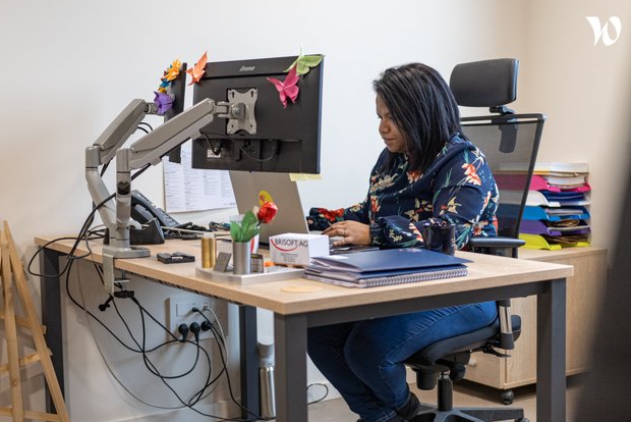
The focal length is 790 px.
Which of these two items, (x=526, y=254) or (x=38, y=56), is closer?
(x=38, y=56)

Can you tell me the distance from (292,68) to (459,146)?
0.53 metres

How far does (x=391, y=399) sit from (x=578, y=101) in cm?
191

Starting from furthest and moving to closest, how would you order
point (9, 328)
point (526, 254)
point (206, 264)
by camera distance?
point (526, 254), point (9, 328), point (206, 264)

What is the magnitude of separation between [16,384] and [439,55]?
81.2 inches

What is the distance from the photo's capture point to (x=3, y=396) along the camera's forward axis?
2.46m

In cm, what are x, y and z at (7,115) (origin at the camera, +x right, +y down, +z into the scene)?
(-95, -29, 243)

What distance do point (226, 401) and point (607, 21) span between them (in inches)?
84.5

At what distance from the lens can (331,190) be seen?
9.93 feet

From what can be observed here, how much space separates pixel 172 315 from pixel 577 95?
1933mm

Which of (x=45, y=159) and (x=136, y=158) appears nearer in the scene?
(x=136, y=158)

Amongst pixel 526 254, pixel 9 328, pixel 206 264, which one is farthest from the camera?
pixel 526 254

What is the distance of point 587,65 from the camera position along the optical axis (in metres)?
3.31

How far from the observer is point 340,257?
1.55m

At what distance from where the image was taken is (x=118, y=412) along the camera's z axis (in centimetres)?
266

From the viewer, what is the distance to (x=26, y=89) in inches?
96.8

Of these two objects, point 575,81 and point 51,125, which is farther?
point 575,81

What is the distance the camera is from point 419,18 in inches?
127

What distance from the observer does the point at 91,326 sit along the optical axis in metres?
2.61

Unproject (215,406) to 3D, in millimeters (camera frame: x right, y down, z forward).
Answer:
(-360, 701, 2825)

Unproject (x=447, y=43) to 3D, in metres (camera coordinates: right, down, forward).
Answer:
(0.55, -0.70, 3.31)

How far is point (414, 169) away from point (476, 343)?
1.65 ft

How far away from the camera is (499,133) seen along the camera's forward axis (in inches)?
100
